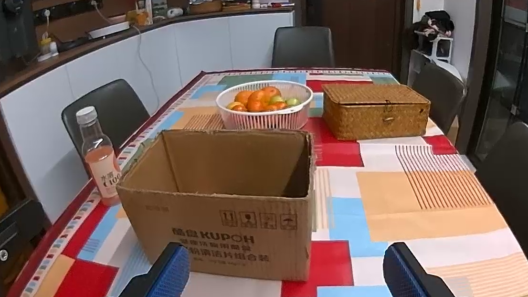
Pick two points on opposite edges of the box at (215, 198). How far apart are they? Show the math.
Physical span ≈ 20.3 cm
Opposite edges: (214, 273), (216, 130)
Span in the image = √((216 - 214)² + (273 - 130)²) = 143 px
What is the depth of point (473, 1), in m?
1.492
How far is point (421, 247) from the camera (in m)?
0.409
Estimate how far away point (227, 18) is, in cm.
192.8
